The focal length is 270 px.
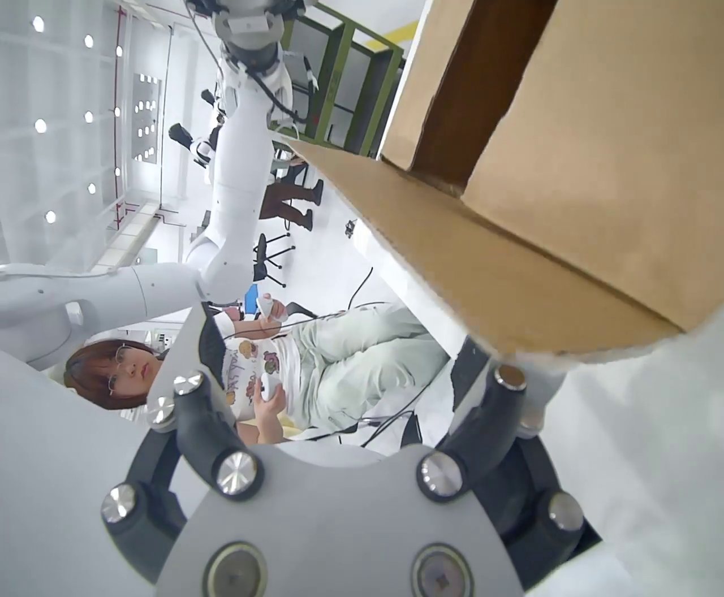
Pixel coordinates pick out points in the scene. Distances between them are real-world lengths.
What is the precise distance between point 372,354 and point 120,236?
616.1 centimetres

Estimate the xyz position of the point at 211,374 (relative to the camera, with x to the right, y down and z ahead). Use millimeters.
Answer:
(-46, 29, 90)

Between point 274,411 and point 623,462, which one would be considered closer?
point 623,462

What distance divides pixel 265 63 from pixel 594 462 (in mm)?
561

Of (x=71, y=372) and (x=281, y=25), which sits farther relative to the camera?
(x=71, y=372)

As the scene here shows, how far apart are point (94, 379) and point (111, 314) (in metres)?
0.343

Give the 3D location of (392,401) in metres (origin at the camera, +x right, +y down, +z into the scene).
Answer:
(0.125, 0.327, 0.782)

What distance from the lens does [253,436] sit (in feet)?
2.815

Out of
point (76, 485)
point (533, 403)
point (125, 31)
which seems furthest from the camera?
point (125, 31)

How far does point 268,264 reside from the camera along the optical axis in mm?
3857

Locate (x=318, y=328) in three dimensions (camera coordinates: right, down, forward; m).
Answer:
(-0.109, 0.136, 0.934)

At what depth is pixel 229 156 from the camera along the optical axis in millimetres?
407

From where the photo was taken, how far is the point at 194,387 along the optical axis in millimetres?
77

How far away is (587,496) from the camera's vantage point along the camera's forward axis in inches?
9.17

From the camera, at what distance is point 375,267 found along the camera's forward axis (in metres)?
0.621

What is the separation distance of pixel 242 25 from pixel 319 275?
232.8 centimetres

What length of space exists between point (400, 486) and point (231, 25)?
1.300 feet

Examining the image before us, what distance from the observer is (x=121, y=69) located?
445.8 centimetres

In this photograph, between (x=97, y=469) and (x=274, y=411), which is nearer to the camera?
(x=97, y=469)

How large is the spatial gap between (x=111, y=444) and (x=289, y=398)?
70.7 centimetres

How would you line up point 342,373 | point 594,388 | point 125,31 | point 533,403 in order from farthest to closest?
point 125,31 → point 342,373 → point 594,388 → point 533,403

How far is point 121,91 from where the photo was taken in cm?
454.8

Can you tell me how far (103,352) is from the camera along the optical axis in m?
0.614
